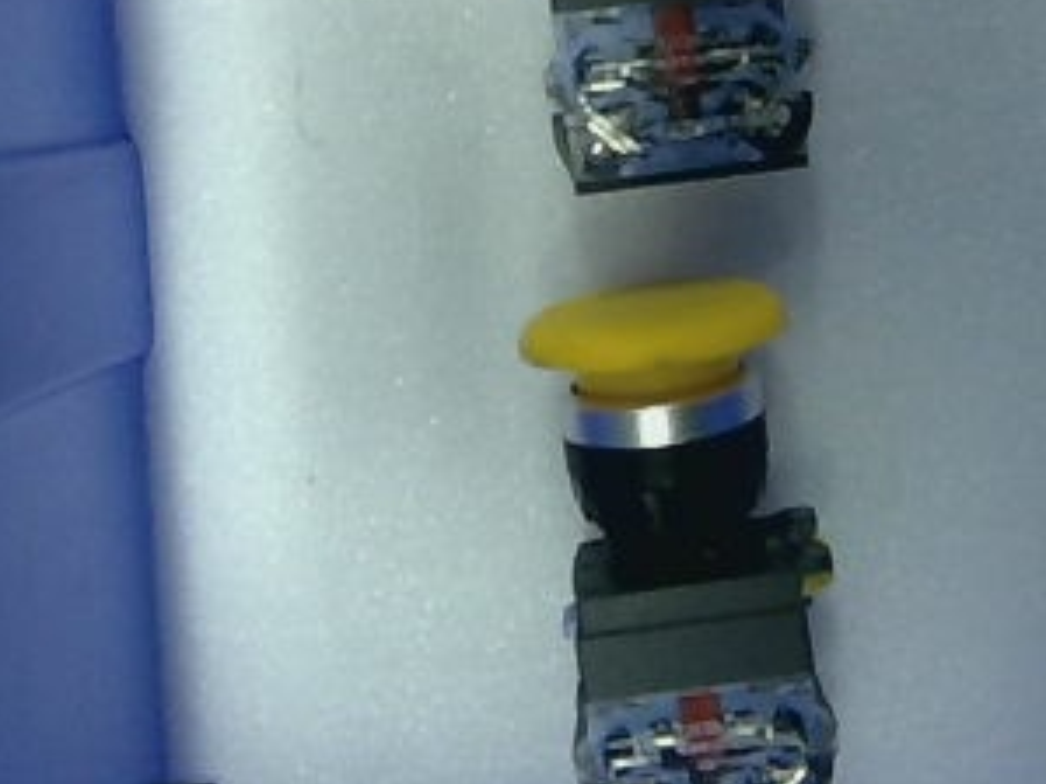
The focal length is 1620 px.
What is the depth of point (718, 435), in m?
0.229
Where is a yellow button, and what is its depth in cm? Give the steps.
Location: (641, 341)
Edge pixels: (523, 355), (780, 332)
Span in the image = sqrt((780 - 523)**2 + (355 - 332)**2) = 258 px
Actual span ~ 3.7 cm
Depth = focal length * actual span / span in the image = 1620 * 3.7 / 258 = 23.2 cm
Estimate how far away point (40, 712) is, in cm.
21.5
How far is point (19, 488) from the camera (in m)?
0.211
